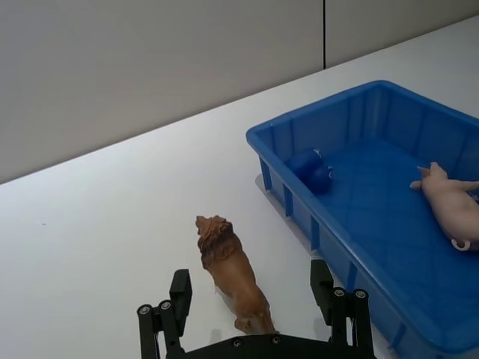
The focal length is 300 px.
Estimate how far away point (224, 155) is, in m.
0.40
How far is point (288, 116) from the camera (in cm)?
30.5
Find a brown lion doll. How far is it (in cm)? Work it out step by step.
Location: (230, 273)
Endpoints: (214, 284), (251, 267)
Size in the image = sqrt((251 - 214)^2 + (284 - 267)^2) = 41 px
Actual size: about 2.8 cm
Depth = focal length * actual size / size in the image = 300 * 2.8 / 41 = 20.5 cm
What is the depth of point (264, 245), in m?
0.28
